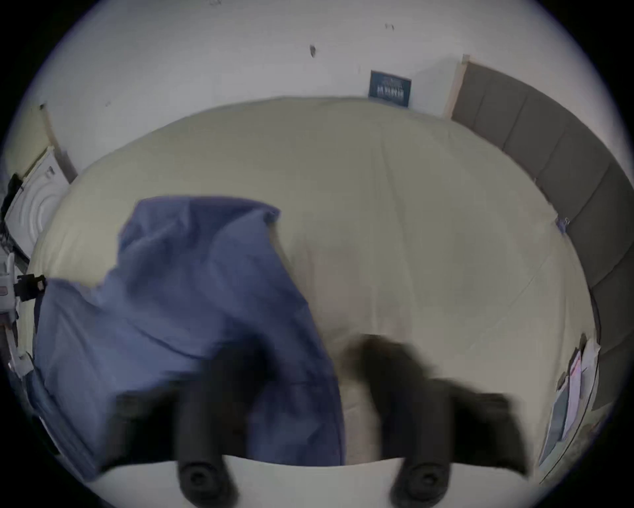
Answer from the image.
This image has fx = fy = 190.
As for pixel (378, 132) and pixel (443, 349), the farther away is pixel (378, 132).
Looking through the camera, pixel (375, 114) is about 0.369 m away.
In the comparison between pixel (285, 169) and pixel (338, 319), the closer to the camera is pixel (338, 319).
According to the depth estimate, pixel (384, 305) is 0.125 m from the camera.
